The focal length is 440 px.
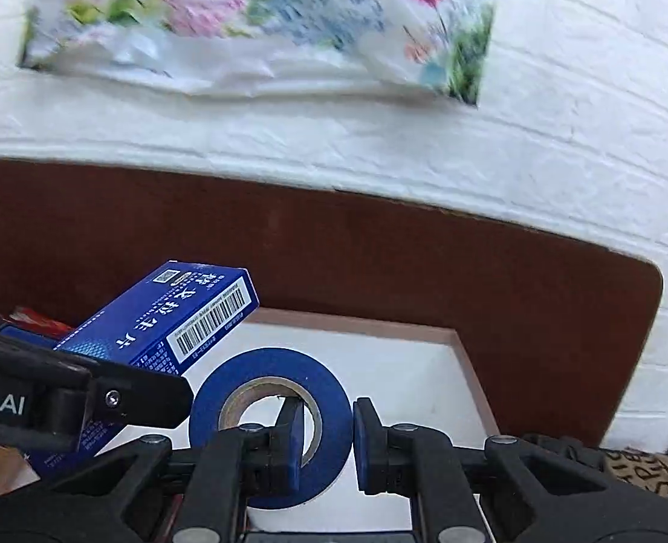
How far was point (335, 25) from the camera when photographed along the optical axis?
0.34 m

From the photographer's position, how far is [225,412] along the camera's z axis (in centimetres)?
13.9

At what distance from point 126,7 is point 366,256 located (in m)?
0.34

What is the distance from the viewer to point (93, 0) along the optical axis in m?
0.33

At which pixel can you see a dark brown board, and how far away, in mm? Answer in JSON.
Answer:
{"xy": [378, 253], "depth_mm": 407}

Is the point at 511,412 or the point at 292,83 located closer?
the point at 292,83

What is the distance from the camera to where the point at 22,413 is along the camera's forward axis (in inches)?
2.86

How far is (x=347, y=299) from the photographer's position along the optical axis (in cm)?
42.1

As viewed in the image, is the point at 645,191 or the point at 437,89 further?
the point at 645,191

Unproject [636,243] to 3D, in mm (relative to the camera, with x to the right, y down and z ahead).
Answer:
(340, -37, 429)

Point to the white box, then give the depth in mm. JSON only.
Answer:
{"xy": [415, 373], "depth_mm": 428}

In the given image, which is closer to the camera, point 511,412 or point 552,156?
point 552,156

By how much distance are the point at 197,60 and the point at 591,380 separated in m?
0.51

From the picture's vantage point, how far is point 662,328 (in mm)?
459

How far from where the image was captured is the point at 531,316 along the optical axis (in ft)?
1.36

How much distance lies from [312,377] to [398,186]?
31.2cm

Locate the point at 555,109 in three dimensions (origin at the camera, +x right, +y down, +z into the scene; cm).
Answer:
(21.9, -16.4, 39.3)

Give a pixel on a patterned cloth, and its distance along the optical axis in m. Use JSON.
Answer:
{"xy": [644, 476], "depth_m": 0.391}

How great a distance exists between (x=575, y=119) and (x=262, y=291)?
358 millimetres

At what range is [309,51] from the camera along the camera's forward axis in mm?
361
